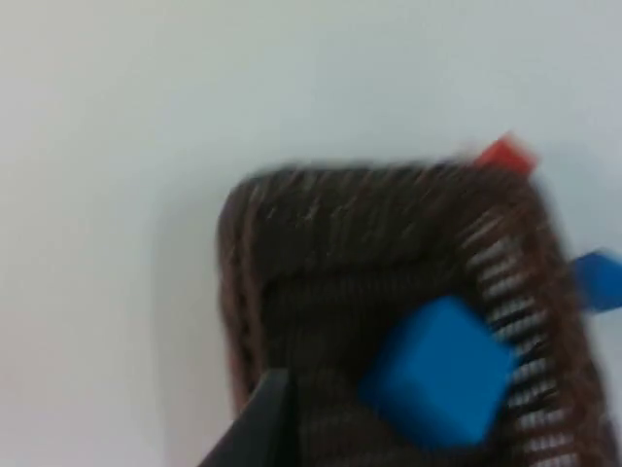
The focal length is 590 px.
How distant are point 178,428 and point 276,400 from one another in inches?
7.65

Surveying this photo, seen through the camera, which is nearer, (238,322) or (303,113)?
(238,322)

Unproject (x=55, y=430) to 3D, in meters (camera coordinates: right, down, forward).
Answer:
(-0.123, 0.089, 0.286)

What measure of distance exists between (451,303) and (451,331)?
0.015 metres

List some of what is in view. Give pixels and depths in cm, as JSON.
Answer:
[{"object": "basket", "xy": [233, 253], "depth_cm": 26.8}, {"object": "large block", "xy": [437, 374], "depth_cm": 28.7}]

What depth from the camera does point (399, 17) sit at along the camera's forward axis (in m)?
0.439

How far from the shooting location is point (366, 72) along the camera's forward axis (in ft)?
1.356

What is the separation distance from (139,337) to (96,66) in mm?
160

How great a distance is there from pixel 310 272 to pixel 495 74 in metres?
0.229

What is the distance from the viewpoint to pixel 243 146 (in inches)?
14.36

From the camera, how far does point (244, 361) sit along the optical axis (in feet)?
0.840

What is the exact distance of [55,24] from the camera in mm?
347

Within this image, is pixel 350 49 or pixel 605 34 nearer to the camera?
pixel 350 49

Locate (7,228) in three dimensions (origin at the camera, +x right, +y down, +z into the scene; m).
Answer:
(-0.157, -0.008, 0.306)

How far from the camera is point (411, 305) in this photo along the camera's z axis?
1.181 ft

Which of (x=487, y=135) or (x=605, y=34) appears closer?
(x=487, y=135)

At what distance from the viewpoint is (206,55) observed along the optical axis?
0.375 meters

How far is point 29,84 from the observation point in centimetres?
33.2
